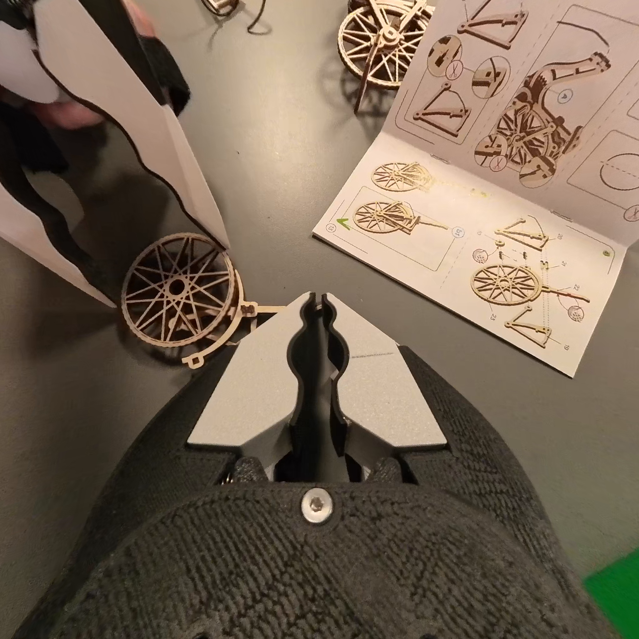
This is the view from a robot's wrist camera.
How far does the camera sit from the wheel at [178, 289]? approx. 0.154 m
How far into the scene is the spot at [364, 456], counting from the camera? approx. 0.071 m
the depth at the spot at [349, 564]? approx. 0.043 m
Estimate how far from the lens the open instruction booklet at [484, 214] is. approx. 0.164 m
What distance is there between the wheel at [178, 289] and the open instruction booklet at [484, 214]? approx. 0.188 m
Measure how far the spot at [600, 529] and the spot at [364, 456] are from each other. approx. 0.148 m
Tell me the distance from the viewpoint to the spot at [306, 257]. approx. 0.162 m
How far into the scene is the spot at [65, 323], counting from the camera? approx. 0.156 m
